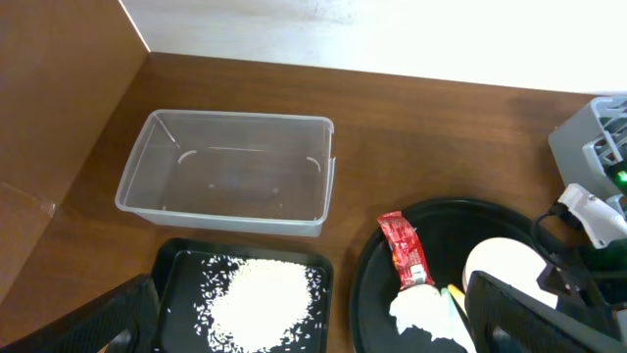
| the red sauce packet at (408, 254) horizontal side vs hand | right |
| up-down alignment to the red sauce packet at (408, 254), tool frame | 0.245 meters down |
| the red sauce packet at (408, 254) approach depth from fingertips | 0.310 meters |
